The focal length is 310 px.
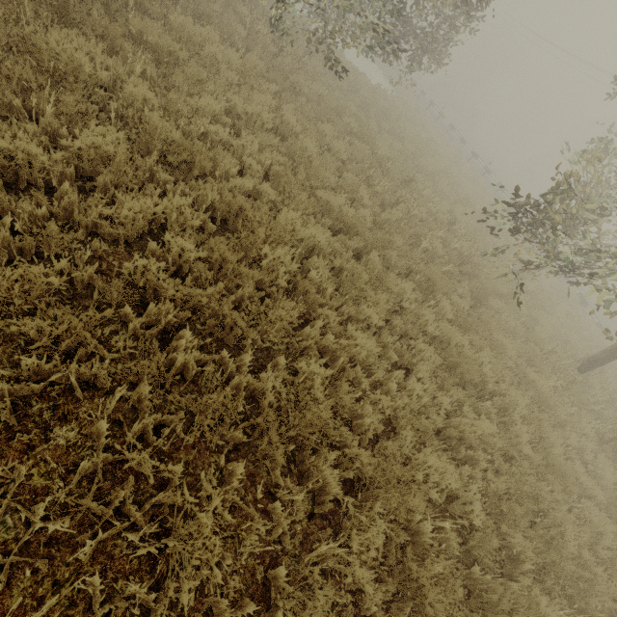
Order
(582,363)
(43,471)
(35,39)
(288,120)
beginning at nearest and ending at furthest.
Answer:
1. (43,471)
2. (35,39)
3. (288,120)
4. (582,363)

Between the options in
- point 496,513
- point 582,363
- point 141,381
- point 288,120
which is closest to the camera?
point 141,381

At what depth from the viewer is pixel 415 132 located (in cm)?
1792

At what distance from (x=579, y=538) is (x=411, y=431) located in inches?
127

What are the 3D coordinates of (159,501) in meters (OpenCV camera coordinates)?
(-1.16, 1.50, 2.40)

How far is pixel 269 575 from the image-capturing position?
102 inches

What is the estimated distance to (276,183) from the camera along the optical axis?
5762 millimetres

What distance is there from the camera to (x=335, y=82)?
1357 centimetres

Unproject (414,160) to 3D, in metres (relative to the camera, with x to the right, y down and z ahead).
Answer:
(4.70, -6.58, 13.73)

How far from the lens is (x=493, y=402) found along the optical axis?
6.12 metres

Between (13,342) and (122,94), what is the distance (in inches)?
161

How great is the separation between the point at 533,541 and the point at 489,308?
5.93m

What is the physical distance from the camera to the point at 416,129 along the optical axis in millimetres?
19281

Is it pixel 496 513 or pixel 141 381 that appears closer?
pixel 141 381

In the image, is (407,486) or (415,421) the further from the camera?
(415,421)

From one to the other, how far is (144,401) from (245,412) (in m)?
1.03

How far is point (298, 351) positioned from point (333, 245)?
2.48 m

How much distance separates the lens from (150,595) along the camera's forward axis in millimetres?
2047

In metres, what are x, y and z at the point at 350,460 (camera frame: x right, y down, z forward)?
(0.48, 1.73, 3.52)

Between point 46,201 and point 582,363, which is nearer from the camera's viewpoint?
point 46,201

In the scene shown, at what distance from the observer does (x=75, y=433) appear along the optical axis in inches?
95.3

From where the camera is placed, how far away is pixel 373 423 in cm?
396
